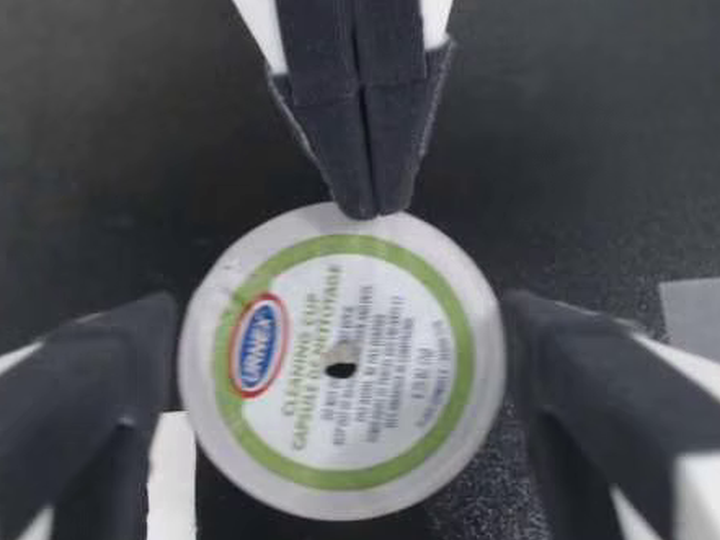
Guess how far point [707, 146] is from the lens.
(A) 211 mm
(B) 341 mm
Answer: A
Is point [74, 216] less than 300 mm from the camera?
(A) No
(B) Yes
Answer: B
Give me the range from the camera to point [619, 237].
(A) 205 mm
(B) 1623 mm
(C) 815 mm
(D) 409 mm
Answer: A
